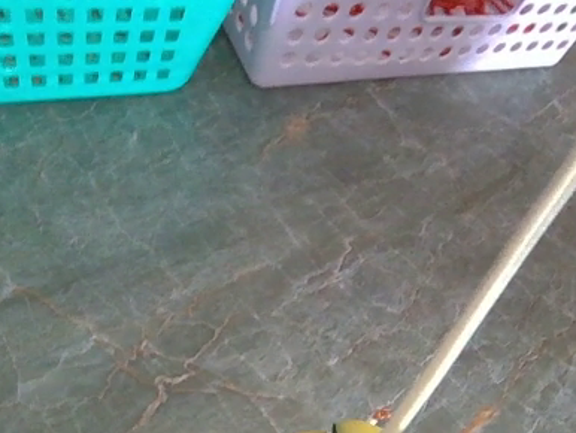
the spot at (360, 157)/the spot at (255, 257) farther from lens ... the spot at (360, 157)
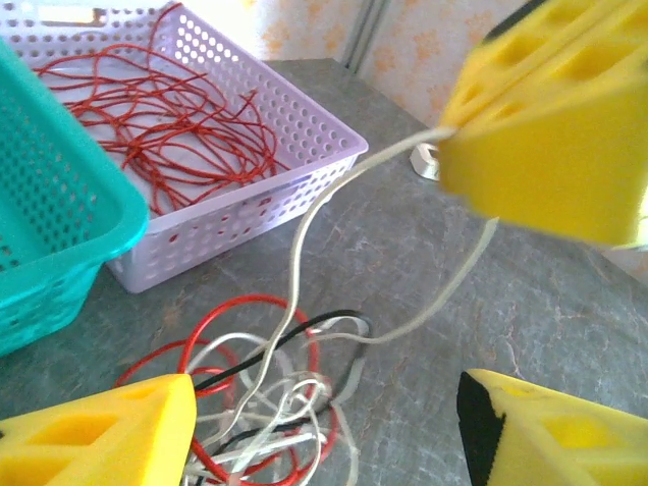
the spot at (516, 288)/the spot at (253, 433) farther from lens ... the spot at (516, 288)
